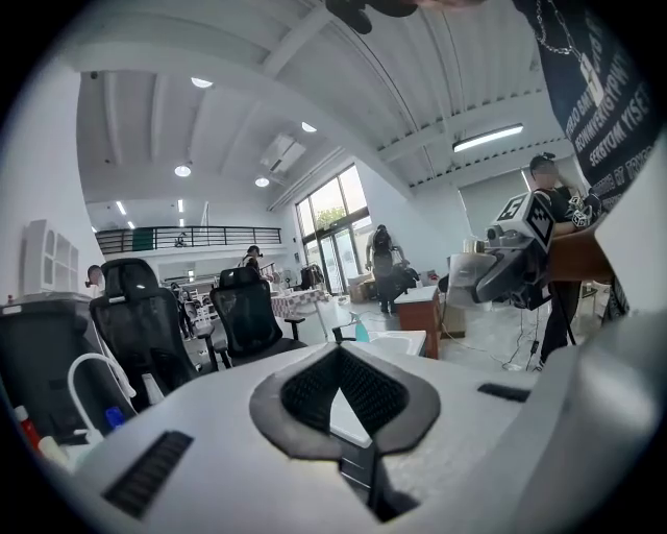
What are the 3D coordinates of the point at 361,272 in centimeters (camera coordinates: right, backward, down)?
(89.6, -523.1, 25.7)

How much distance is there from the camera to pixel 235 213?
19.573ft

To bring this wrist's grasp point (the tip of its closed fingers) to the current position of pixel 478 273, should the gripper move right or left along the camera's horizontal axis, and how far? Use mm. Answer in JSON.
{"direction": "right", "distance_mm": 174}

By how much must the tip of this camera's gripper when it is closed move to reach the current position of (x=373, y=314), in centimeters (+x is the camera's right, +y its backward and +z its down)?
(80.5, -302.8, 97.3)

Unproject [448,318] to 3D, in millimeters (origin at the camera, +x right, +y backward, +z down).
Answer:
(1871, -2180, 879)

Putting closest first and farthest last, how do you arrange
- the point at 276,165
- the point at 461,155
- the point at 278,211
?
1. the point at 461,155
2. the point at 276,165
3. the point at 278,211

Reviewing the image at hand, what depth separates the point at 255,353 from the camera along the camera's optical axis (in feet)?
3.480

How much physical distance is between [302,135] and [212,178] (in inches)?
164.68

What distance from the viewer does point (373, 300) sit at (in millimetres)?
4161

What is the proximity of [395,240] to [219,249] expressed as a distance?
6.113 metres

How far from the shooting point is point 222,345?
78.2 centimetres

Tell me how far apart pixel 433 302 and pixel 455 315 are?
133.2 centimetres

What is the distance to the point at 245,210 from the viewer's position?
6.294 m

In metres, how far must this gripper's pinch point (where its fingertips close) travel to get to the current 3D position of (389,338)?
0.916

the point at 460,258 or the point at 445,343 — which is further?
the point at 445,343

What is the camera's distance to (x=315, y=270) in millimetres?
5939

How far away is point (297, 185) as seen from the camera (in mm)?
5716

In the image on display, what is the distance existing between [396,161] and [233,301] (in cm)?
320.2

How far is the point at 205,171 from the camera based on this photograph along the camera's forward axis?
466.5cm

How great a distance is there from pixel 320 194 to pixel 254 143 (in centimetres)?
307.3

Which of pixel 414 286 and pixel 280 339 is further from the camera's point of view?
pixel 414 286

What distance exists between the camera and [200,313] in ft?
16.401

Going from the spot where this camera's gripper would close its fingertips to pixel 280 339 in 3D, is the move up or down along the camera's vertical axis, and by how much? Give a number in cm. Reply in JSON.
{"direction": "down", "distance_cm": 60.2}

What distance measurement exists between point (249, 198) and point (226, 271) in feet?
22.226

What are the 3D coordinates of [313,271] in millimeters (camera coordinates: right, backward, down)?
(-803, -5899, 249)

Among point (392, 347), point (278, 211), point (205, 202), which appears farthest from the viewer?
point (278, 211)

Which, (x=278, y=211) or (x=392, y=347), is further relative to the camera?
(x=278, y=211)
